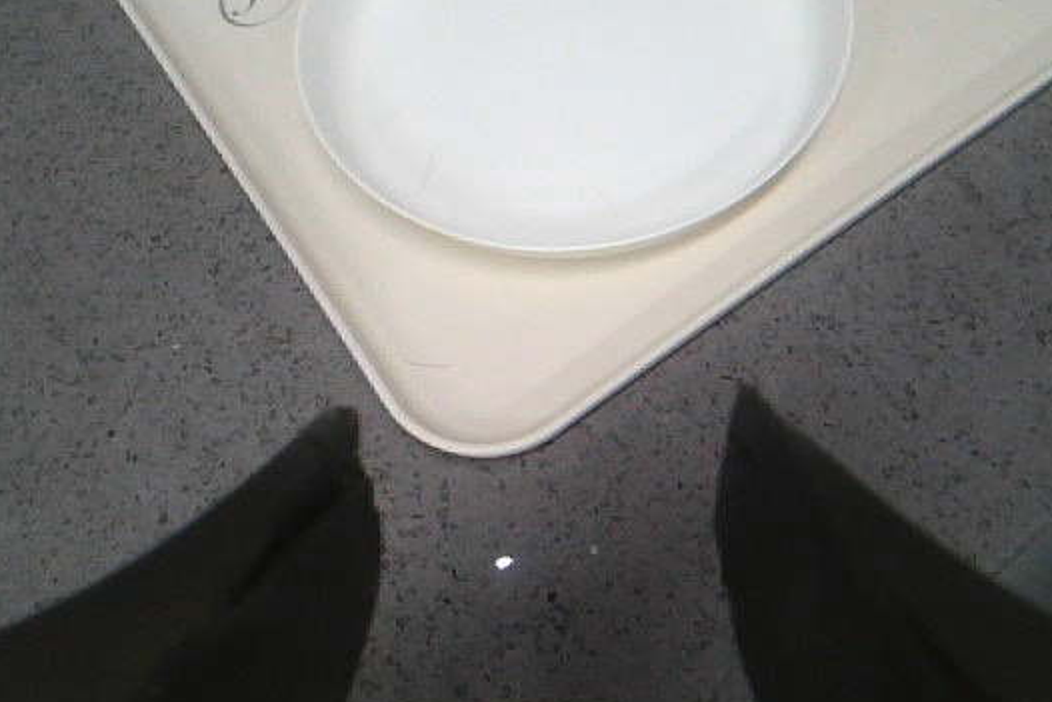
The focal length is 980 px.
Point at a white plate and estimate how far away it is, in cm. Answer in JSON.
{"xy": [575, 37], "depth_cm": 34.1}
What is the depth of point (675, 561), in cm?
25.4
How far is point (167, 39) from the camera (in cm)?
35.8
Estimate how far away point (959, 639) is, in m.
0.072
